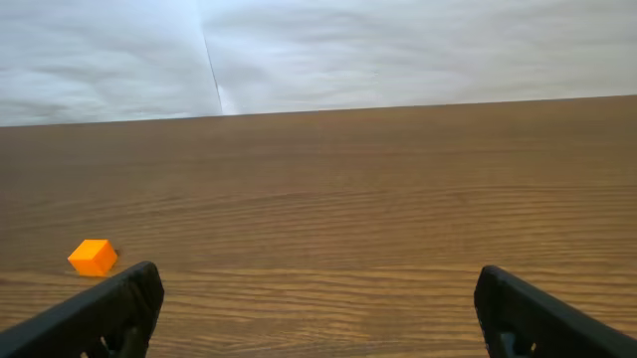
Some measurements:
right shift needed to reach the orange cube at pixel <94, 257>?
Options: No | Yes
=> No
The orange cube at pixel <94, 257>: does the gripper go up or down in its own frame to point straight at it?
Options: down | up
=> down
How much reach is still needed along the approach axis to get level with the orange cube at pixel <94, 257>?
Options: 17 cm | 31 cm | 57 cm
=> 17 cm
